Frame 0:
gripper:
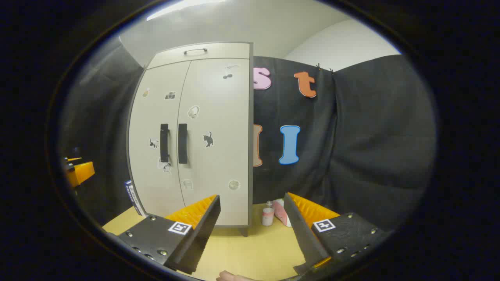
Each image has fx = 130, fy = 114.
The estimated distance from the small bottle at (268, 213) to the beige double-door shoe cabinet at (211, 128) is 57.7 centimetres.
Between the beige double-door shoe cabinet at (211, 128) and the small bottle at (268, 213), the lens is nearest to the beige double-door shoe cabinet.
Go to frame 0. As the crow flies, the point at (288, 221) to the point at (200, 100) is 79.3 centimetres.
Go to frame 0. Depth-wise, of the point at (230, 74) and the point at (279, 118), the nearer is the point at (230, 74).
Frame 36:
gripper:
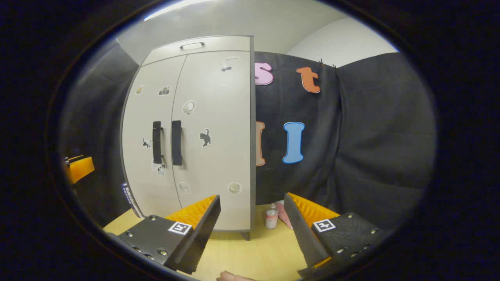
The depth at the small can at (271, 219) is 54.2 centimetres.
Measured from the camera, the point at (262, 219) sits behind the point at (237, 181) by 28.8 centimetres.
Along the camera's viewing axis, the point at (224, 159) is 37.1 centimetres out.
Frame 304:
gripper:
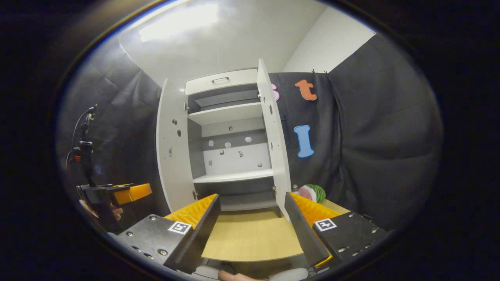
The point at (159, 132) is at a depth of 40.3 centimetres.
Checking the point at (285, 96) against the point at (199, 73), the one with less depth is the point at (285, 96).
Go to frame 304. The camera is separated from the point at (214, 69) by 212.0 centimetres.
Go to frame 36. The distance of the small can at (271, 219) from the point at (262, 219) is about 16.7 centimetres.
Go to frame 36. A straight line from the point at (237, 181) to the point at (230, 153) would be 10.6 centimetres long.
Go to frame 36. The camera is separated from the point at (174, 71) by 32.9 centimetres.
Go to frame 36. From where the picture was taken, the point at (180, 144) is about 32.4 centimetres away.
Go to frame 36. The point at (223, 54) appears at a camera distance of 35.3 centimetres.
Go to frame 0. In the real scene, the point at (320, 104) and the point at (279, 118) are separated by 38.8 centimetres, point to point.
